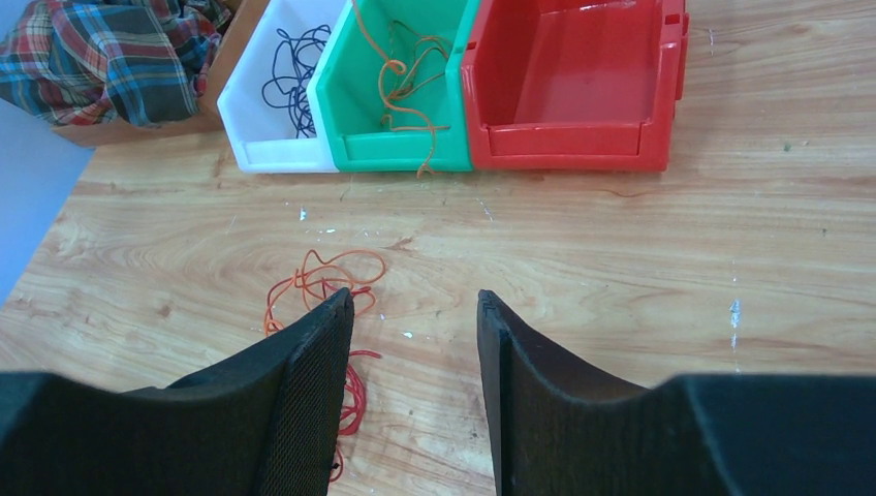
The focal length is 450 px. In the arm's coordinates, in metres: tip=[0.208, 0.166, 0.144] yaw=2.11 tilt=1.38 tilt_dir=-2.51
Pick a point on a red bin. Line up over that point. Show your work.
Red bin: at (573, 62)
Spot straight below the gripper: (523, 381)
Error right in the image ≈ 0.064 m
Error up in the image ≈ 0.231 m
Image right, in the arm's axes = (cos(yaw), sin(yaw)) = (cos(2.11), sin(2.11)) = (-0.513, 0.858)
Image up, in the arm's axes = (-sin(yaw), cos(yaw)) = (-0.858, -0.513)
Move = error right * image right + error up * image up = 0.064 * (-0.513, 0.858) + 0.231 * (-0.858, -0.513) = (-0.231, -0.064) m
Target = tip + move = (0.208, 0.166) + (-0.231, -0.064) = (-0.023, 0.102) m
Distance to move = sqrt((-0.231)^2 + (-0.064)^2) = 0.240 m
Already lined up (within 0.02 m)? 0.240 >= 0.02, so no
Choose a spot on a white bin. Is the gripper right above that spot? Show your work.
White bin: at (272, 152)
Spot straight below the gripper: (523, 381)
Error right in the image ≈ -0.196 m
Error up in the image ≈ 0.206 m
Image right, in the arm's axes = (cos(yaw), sin(yaw)) = (cos(2.11), sin(2.11)) = (-0.513, 0.858)
Image up, in the arm's axes = (-sin(yaw), cos(yaw)) = (-0.858, -0.513)
Move = error right * image right + error up * image up = -0.196 * (-0.513, 0.858) + 0.206 * (-0.858, -0.513) = (-0.076, -0.274) m
Target = tip + move = (0.208, 0.166) + (-0.076, -0.274) = (0.132, -0.108) m
Distance to move = sqrt((-0.076)^2 + (-0.274)^2) = 0.284 m
Lined up (within 0.02 m)? 0.284 >= 0.02, so no
